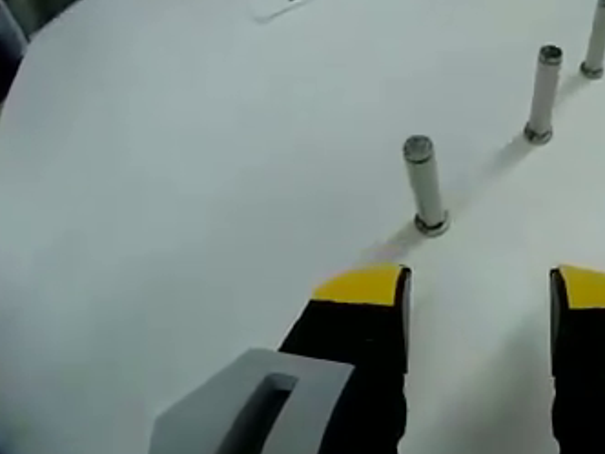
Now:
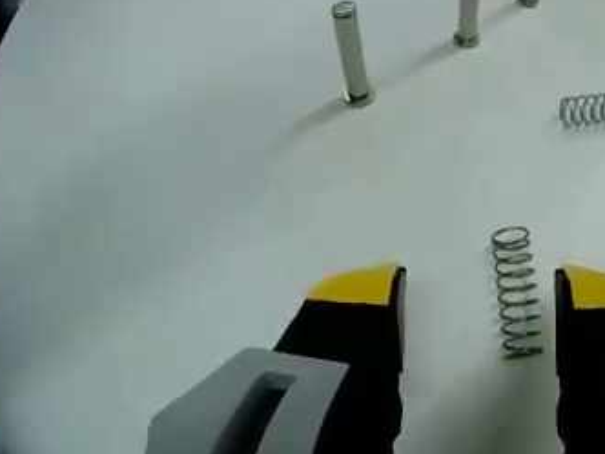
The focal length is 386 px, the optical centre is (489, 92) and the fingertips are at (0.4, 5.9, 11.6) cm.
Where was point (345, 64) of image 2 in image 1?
[418, 199]
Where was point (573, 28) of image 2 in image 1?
out of view
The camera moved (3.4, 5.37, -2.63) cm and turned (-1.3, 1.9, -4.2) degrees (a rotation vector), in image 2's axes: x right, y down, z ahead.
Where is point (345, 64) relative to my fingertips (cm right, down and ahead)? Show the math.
Match in image 1: (418, 199)
Lens distortion: small
Without the rotation = (418, 199) rotated by (1.3, -1.9, 4.2) degrees = (398, 184)
Shift in y = 184 - 64 = 120 px
Pixels from centre = 184 - 92 = 92 px
Depth = (focal length · move down - pixels from centre · move ahead) / shift = (386 · 5.37 - 92 · (-2.63)) / 120 = (2072.82 - (-241.96)) / 120 = 2314.78 / 120 = 19.3 cm
Right of the camera ≈ -7.5 cm
Down from the camera ≈ -1.5 cm
Offset = (right, down, depth) - fingertips = (-7.5, -1.5, 19.3) - (0.4, 5.9, 11.6) = (-7.9, -7.4, 7.7) cm
Would closing now pinch that exact spot? no
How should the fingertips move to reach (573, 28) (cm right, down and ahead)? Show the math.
Match in image 1: out of view, so can't triangulate
Depth by eye ≈ 27.5 cm
Right of the camera ≈ 6.1 cm
Down from the camera ≈ -4.7 cm
Offset = (right, down, depth) - fingertips = (6.1, -4.7, 27.5) - (0.4, 5.9, 11.6) = (5.7, -10.6, 15.9) cm
Would closing now pinch that exact spot? no
